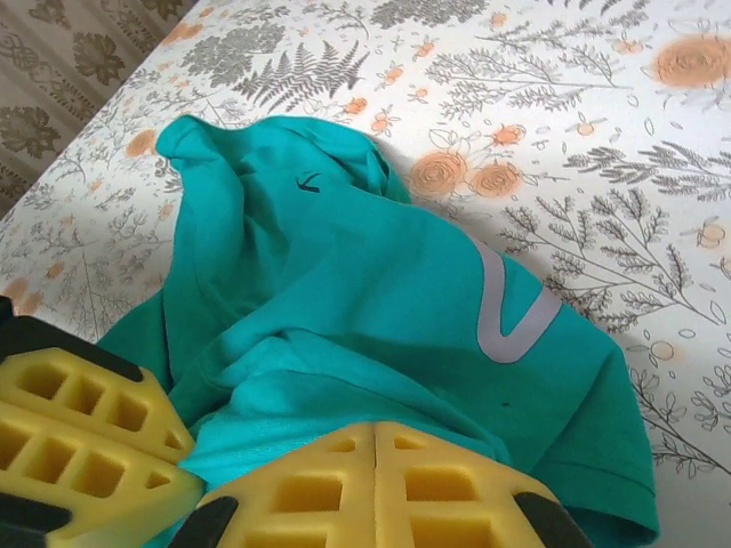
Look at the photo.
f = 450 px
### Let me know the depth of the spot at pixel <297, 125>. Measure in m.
About 0.365 m from the camera.

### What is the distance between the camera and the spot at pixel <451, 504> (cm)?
Looks like 6.2 cm.

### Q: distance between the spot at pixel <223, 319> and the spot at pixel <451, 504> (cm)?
Somewhere around 20.8 cm.

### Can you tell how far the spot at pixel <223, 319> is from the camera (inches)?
Approximately 9.8 in.

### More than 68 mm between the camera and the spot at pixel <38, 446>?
yes

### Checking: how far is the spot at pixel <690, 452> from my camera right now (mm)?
The camera is 184 mm from the spot at pixel <690, 452>.

